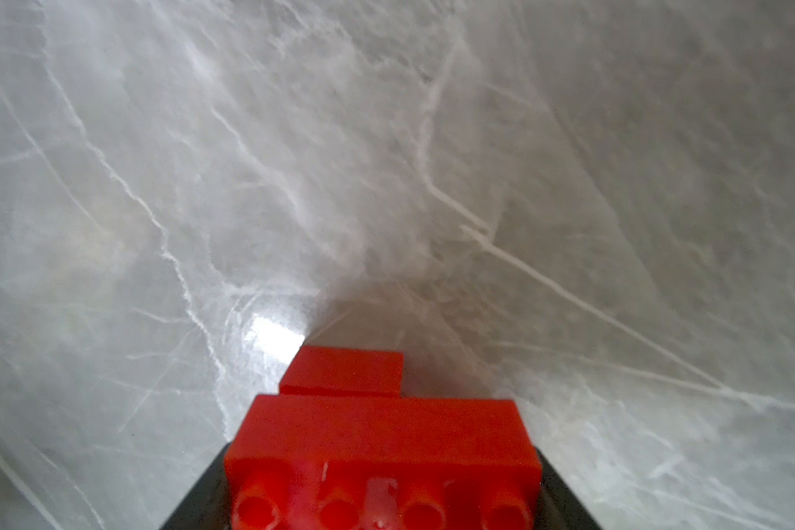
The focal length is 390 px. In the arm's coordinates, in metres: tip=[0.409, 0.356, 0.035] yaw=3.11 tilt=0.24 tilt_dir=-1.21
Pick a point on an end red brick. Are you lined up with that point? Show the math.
End red brick: pixel (380, 458)
Spot straight below the gripper: (387, 467)
Gap right in the image: about 0.000 m
Gap up in the image: about 0.014 m
Image right, in the arm's axes = (cos(yaw), sin(yaw)) = (cos(3.11), sin(3.11)) = (-1.000, 0.032)
Image up, in the arm's axes = (-sin(yaw), cos(yaw)) = (-0.032, -1.000)
Move = gap right * image right + gap up * image up = 0.000 * (-1.000, 0.032) + 0.014 * (-0.032, -1.000) = (0.000, -0.014) m
Goal = tip + move = (0.409, 0.356) + (0.000, -0.014) = (0.409, 0.342) m
Length of the move = sqrt(0.000^2 + (-0.014)^2) = 0.014 m
Lined up (within 0.02 m)? 0.014 < 0.02, so yes
